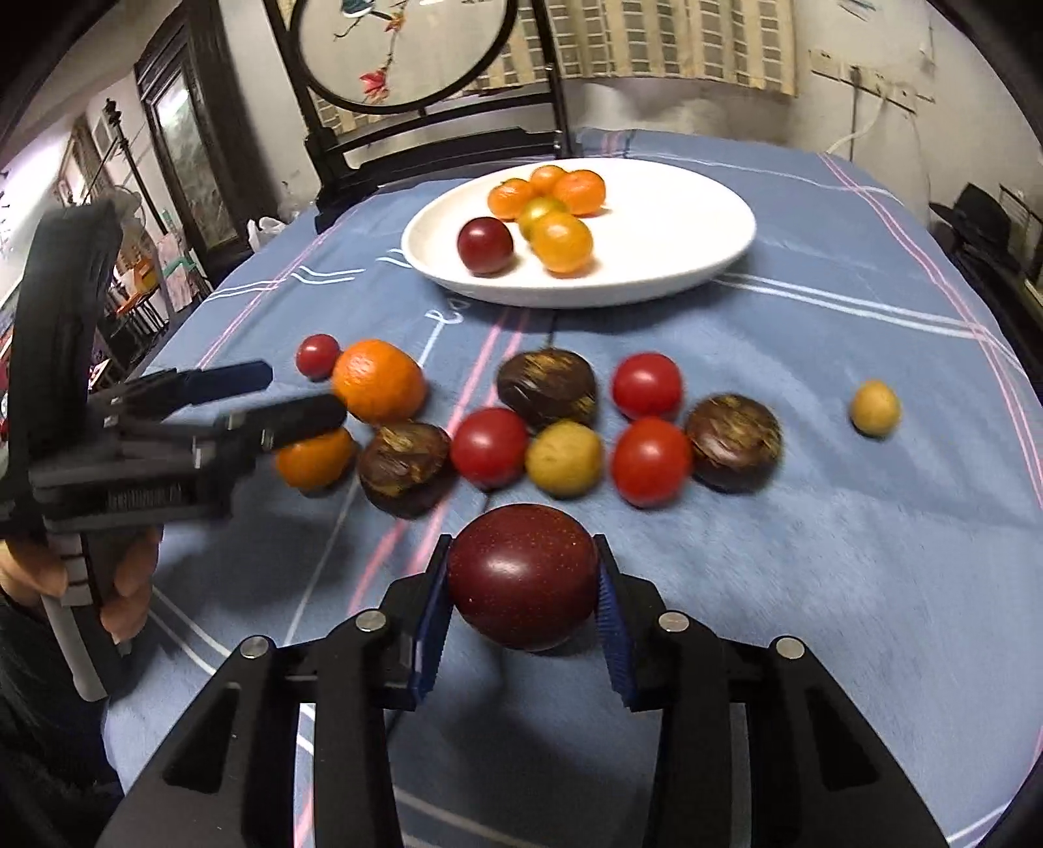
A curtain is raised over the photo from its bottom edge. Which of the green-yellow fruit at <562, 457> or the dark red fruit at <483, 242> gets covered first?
the green-yellow fruit

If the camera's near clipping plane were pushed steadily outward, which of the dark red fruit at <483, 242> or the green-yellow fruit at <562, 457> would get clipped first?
the green-yellow fruit

